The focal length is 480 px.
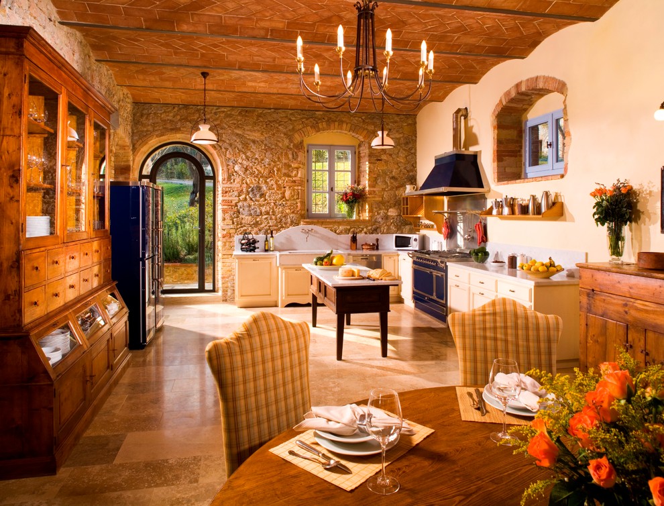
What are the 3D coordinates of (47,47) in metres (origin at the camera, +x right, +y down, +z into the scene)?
(-1.80, -1.30, 3.03)

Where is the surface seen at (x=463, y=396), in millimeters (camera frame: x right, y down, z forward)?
(519, 566, 1882)

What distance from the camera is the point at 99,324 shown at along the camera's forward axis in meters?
4.09

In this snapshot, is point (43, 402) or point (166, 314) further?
point (166, 314)

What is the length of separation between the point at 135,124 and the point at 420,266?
5.39 m

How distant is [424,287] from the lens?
7.34 metres

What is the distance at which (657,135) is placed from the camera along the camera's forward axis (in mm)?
4066

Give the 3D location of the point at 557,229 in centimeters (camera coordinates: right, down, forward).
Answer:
(252, -26, 536)

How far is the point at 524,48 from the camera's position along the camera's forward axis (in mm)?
5688

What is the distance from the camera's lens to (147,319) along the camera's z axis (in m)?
5.62

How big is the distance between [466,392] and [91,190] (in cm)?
368

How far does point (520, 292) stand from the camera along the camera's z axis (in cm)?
494

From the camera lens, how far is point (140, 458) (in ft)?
9.85

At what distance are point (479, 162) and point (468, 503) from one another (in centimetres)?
641

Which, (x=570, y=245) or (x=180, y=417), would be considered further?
(x=570, y=245)

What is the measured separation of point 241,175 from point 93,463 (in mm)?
6242

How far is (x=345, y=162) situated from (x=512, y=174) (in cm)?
365

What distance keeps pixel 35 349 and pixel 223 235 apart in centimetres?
581

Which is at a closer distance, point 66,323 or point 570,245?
point 66,323

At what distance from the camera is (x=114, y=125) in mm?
6996

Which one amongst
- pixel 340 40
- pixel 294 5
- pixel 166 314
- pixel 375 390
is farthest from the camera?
pixel 166 314

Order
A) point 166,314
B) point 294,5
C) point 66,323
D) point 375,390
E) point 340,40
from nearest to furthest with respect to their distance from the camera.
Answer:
point 375,390
point 340,40
point 66,323
point 294,5
point 166,314

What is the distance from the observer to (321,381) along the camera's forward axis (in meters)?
4.39
